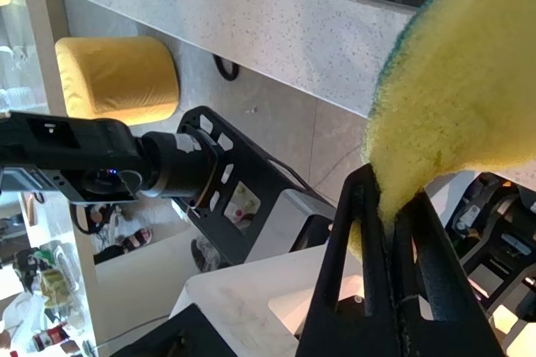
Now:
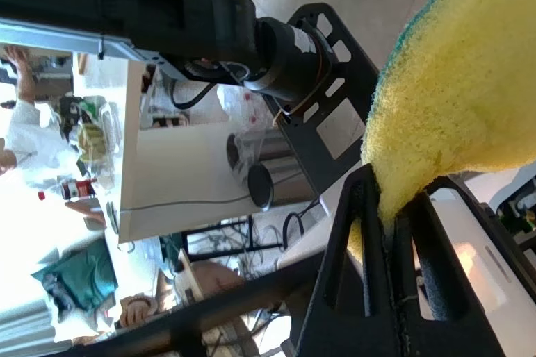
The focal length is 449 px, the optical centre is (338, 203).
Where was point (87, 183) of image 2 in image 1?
[59, 328]
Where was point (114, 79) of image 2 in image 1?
[60, 222]
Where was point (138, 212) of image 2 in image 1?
[114, 341]
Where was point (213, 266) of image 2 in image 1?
out of view
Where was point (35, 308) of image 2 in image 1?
out of view
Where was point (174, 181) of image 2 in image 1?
[146, 301]
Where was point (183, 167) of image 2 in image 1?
[152, 285]
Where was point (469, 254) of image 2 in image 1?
hidden
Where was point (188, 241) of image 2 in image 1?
out of view
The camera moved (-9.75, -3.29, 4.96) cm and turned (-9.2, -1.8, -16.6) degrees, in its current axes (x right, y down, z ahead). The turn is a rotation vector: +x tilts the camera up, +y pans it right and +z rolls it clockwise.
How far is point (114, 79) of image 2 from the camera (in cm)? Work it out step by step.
Match in image 1: (60, 222)
Lens distortion: small
With the camera's turn undone = (60, 222) rotated by (9.2, 1.8, 16.6) degrees = (90, 72)
Disparity in x = 90 − 114 = -24 px
Pixels from centre = 90 − 338 = -248 px
Depth = (focal length × move right − pixels from centre × move ahead) / disparity = (449 × (-9.75) − (-248) × 4.96) / (-24) = (-4377.75 − (-1230.08)) / (-24) = -3147.67 / (-24) = 131.2 cm
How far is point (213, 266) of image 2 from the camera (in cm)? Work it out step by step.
Match in image 1: out of view, so can't triangulate
Estimated depth ≈ 228.9 cm
